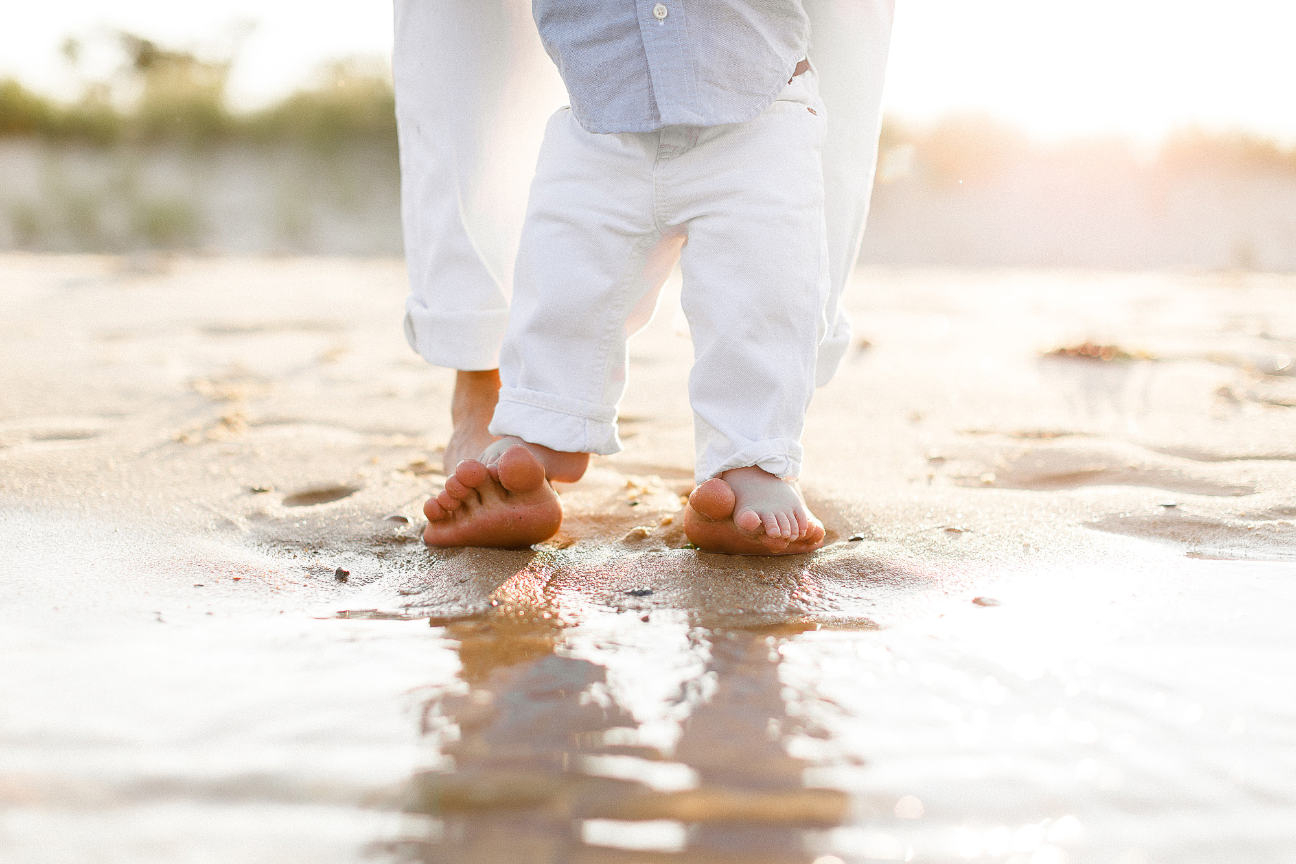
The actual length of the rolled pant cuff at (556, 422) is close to 9.2 cm.
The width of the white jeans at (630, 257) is 24.4 cm.
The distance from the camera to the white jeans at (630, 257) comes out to 101.3 cm.
